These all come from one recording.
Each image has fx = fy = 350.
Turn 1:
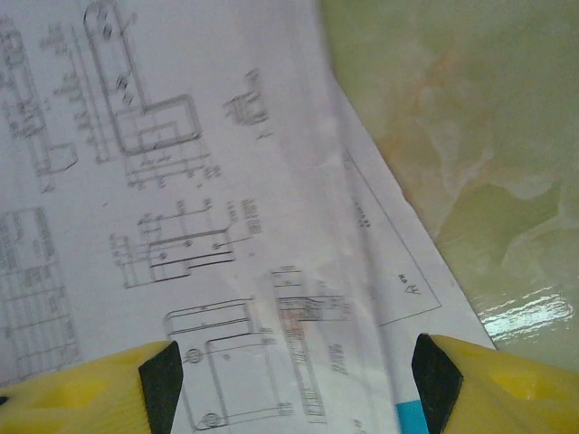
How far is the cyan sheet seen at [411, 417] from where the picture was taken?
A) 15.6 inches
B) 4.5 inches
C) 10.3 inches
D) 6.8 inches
D

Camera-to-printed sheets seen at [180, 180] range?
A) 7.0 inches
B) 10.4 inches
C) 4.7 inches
A

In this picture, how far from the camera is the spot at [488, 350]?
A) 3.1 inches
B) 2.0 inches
A

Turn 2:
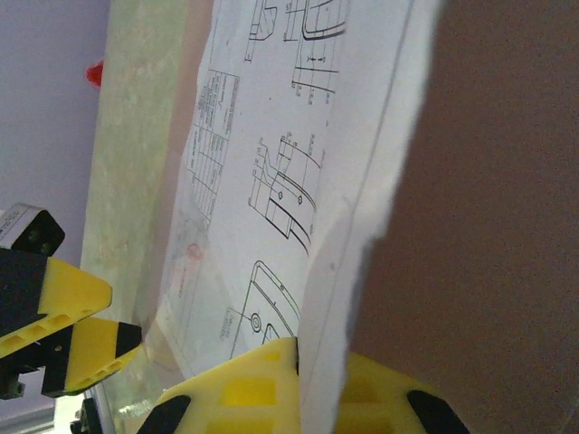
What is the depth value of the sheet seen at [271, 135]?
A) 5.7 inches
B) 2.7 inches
A

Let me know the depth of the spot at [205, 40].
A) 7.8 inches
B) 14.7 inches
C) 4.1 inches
A

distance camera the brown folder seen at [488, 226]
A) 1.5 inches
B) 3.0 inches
B

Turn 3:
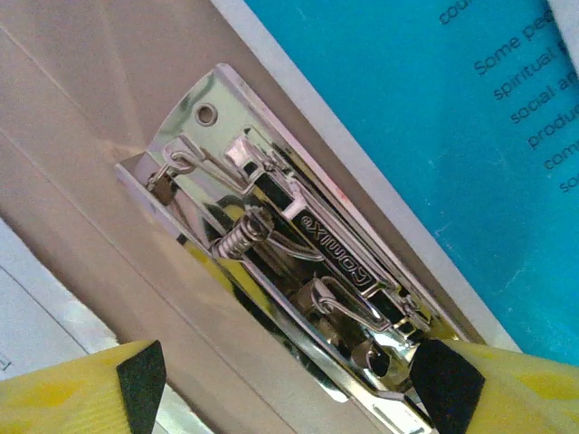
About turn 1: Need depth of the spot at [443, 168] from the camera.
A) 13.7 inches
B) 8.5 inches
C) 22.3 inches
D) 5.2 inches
D

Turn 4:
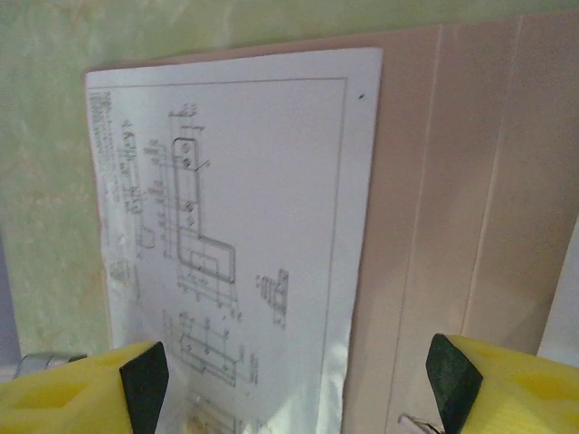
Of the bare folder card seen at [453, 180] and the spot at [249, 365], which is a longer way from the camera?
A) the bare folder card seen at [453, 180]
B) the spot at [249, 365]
B

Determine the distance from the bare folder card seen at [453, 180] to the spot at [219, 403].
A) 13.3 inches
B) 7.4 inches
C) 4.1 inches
B

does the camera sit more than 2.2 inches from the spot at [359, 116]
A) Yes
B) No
A

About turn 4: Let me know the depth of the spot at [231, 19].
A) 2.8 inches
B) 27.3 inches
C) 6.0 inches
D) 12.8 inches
C

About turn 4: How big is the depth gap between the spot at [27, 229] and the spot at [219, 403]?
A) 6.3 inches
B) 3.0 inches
A

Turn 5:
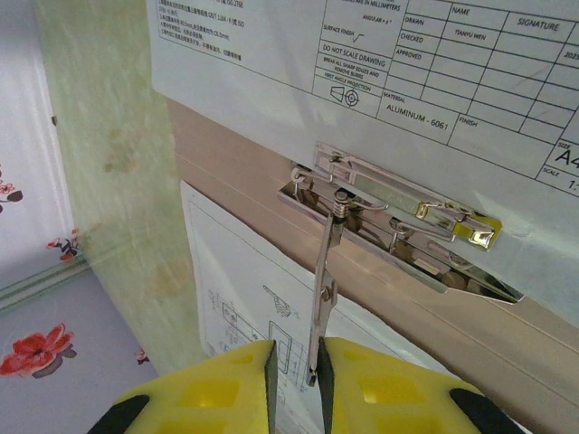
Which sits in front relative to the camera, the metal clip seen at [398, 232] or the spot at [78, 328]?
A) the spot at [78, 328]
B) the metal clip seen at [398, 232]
B

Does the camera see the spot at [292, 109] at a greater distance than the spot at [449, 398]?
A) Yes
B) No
A

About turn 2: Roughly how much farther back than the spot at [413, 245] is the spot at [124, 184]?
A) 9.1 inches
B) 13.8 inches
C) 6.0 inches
A

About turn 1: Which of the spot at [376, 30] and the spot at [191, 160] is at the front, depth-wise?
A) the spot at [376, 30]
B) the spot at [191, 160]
A

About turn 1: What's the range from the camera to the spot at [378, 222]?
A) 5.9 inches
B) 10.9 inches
A

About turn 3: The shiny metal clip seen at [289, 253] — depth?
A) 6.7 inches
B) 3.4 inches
B

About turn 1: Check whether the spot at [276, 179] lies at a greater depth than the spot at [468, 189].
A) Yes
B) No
A

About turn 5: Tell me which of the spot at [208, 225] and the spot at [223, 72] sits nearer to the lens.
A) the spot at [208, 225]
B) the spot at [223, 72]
B

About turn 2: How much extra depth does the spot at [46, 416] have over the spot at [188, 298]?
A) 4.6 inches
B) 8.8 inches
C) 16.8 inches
C

